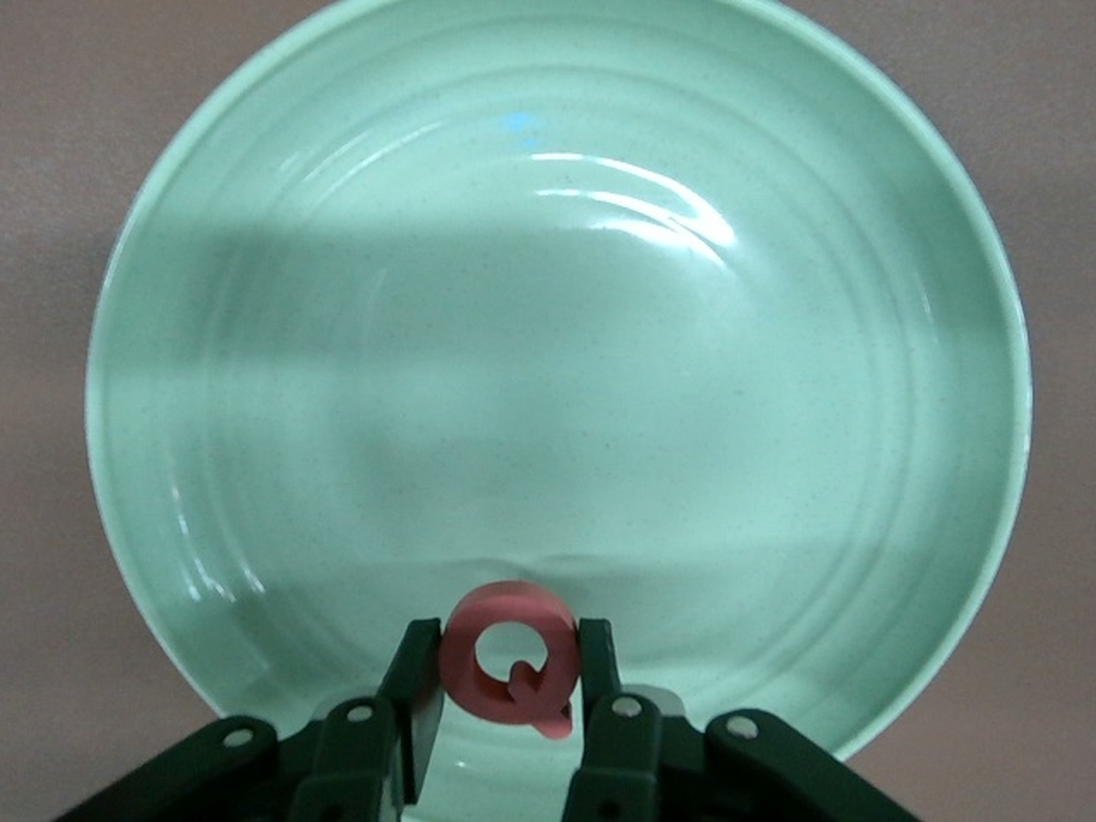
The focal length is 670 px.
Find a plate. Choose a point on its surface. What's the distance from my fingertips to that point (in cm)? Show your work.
Where the fingertips would meet: pixel (508, 655), depth ~ 16.4 cm
Plate: pixel (550, 341), depth ~ 15.5 cm
Ahead = object depth - fingertip depth = 15.5 - 16.4 = -0.9 cm
Right of the fingertips ~ 1.1 cm
Down from the fingertips ~ -7.7 cm
Straight-line distance = sqrt(ahead**2 + right**2 + down**2) = sqrt((-0.9)**2 + 1.1**2 + (-7.7)**2) = 7.8 cm
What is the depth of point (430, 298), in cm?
15.3
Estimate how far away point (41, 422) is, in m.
0.166
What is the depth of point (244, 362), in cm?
15.4
